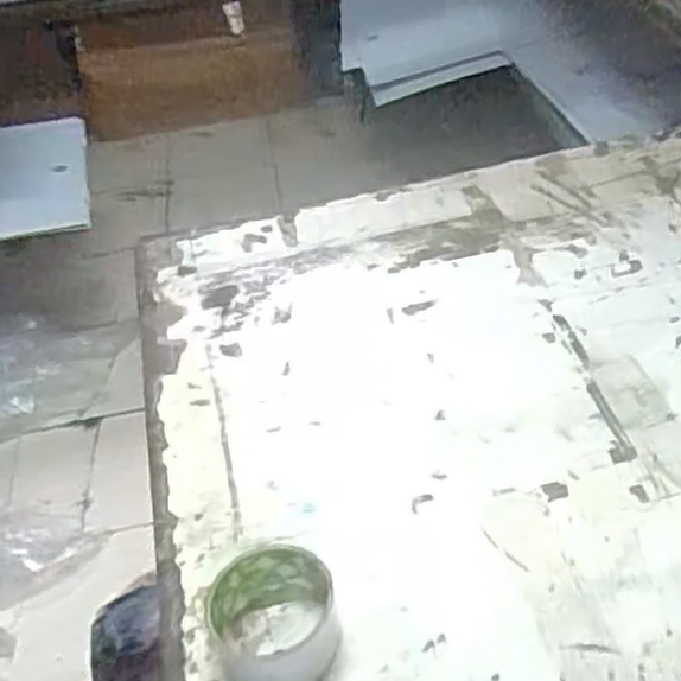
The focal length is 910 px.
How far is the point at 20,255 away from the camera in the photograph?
6.866 feet

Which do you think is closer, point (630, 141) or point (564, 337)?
point (564, 337)

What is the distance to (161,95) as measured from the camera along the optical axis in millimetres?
2567

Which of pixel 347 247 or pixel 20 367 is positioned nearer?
pixel 347 247

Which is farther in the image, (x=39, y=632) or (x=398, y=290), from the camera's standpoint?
(x=39, y=632)

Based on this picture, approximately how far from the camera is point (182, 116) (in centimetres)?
260.0

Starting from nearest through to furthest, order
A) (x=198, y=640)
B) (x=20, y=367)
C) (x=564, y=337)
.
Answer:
(x=198, y=640)
(x=564, y=337)
(x=20, y=367)

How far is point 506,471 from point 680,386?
17.2cm

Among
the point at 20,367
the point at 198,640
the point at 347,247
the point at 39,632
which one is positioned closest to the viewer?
the point at 198,640

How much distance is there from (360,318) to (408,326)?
0.151ft

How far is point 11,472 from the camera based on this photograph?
72.03 inches

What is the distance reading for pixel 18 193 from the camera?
1764 millimetres

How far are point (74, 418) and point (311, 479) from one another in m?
1.265

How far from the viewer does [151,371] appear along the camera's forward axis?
846 millimetres

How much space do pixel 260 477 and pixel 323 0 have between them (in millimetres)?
1897

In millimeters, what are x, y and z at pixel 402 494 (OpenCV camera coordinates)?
(48, 118, 699)

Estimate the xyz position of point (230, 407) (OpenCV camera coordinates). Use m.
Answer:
(-0.093, 0.057, 0.791)

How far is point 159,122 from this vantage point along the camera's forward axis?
2621mm

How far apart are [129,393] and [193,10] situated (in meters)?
1.026

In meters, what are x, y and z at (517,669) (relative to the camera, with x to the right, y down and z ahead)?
(0.113, 0.209, 0.573)

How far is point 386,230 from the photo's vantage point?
950 millimetres

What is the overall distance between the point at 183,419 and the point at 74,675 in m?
0.938

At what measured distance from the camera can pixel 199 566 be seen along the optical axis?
2.232ft
